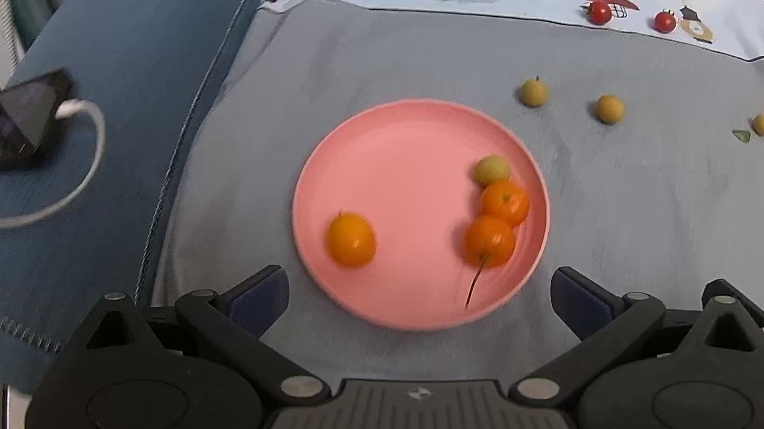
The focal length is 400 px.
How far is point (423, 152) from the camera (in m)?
0.351
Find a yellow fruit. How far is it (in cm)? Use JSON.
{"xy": [609, 107], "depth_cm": 36.9}
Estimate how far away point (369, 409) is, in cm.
5.5
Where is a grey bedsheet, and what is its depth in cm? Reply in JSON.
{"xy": [663, 204], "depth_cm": 32.8}
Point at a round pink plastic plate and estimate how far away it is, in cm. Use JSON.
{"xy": [398, 165], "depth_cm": 34.5}
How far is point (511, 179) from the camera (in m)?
0.331
